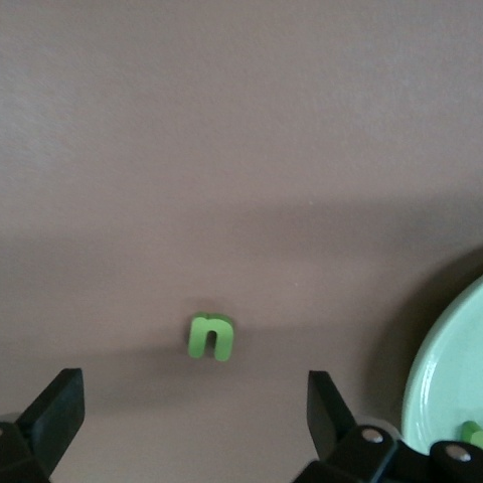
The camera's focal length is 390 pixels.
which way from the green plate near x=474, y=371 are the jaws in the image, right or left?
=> left
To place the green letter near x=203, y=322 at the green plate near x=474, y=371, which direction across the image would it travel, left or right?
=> right
